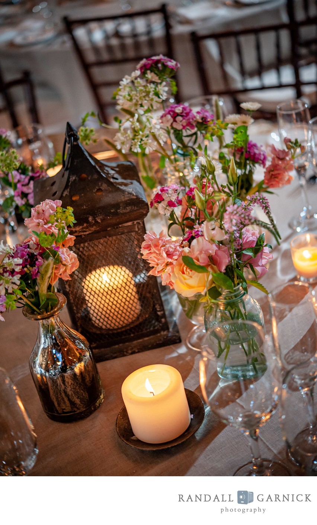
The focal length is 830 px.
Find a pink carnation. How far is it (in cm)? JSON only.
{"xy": [161, 255], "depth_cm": 91.0}
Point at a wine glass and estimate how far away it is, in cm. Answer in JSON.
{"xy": [244, 394], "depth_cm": 84.3}
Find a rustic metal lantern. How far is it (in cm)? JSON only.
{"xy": [108, 255], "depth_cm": 104.4}
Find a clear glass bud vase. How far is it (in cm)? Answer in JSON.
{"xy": [63, 368], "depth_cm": 94.8}
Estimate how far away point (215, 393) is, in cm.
84.8
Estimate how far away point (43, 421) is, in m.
1.00
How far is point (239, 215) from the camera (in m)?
0.82
